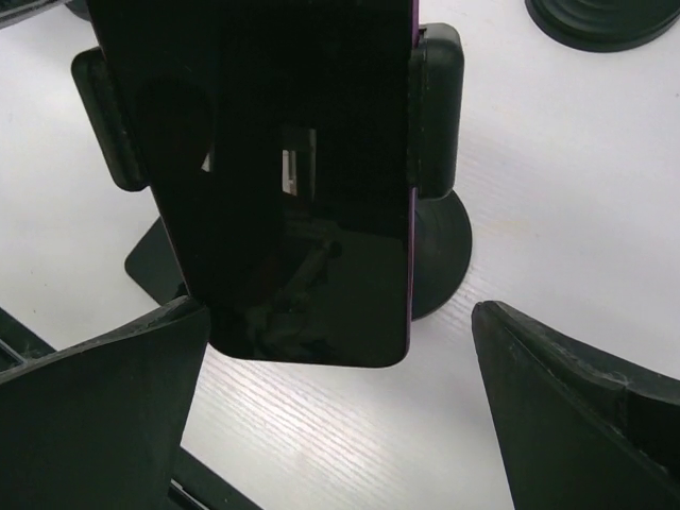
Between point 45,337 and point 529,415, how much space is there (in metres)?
0.38

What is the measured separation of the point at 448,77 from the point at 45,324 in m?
0.39

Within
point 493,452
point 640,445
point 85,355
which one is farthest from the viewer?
point 493,452

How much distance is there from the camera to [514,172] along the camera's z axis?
0.32m

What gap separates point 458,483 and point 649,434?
249mm

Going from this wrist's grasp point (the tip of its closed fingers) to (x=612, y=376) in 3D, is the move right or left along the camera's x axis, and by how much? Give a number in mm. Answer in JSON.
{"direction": "right", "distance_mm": 50}

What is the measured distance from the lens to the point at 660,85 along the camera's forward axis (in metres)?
0.31

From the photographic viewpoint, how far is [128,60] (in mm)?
101

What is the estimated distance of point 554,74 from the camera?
327 mm

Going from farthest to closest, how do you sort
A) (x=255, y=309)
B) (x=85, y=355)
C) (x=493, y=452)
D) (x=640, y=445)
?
1. (x=493, y=452)
2. (x=255, y=309)
3. (x=85, y=355)
4. (x=640, y=445)

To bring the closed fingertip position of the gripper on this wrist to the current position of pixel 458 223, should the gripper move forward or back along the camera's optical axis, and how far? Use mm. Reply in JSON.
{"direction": "forward", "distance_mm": 160}

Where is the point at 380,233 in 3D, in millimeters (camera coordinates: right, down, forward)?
(10, -5, 115)

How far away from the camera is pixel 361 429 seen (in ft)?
0.99

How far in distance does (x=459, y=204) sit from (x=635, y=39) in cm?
17.0

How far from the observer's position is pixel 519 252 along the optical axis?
1.000 feet

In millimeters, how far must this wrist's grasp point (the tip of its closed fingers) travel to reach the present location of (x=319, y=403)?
181

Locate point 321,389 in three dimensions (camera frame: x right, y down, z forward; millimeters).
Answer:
(-12, 91, 311)

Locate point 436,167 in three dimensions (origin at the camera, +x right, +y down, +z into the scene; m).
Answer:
(0.022, -0.020, 0.102)

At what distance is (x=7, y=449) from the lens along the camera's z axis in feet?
0.20

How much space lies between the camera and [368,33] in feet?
0.30

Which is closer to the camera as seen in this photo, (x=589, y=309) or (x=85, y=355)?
(x=85, y=355)

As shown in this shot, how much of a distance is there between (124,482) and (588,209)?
12.00 inches

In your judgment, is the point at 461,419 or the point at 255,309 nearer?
the point at 255,309

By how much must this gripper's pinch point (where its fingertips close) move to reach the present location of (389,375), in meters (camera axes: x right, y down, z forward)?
(0.033, 0.063, 0.155)

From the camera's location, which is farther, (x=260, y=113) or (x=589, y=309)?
(x=589, y=309)

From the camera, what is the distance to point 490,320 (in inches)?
5.29

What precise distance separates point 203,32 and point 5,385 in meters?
0.07
